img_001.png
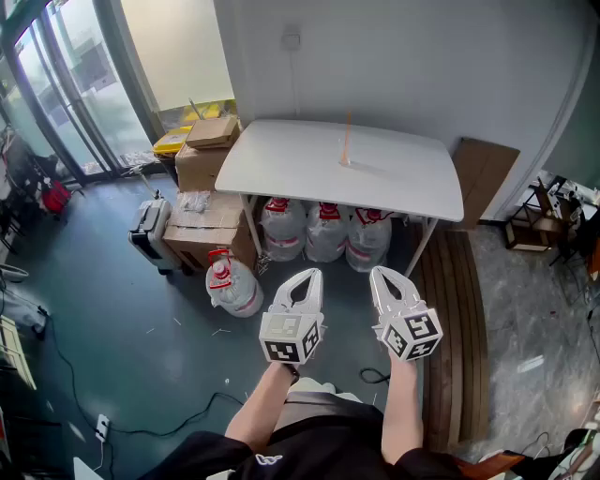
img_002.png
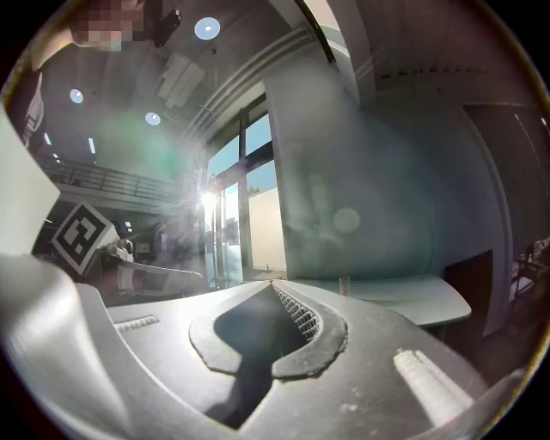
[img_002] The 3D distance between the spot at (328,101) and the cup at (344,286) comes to 1.91 meters.
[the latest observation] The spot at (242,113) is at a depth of 2.75 meters.
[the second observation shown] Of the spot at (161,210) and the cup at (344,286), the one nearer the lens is the cup at (344,286).
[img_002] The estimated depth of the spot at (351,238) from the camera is 1.02 meters.
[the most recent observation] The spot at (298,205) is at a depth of 1.34 meters.
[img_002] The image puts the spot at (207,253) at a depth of 2.75 meters.
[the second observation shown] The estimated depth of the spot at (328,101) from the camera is 1.21 meters.
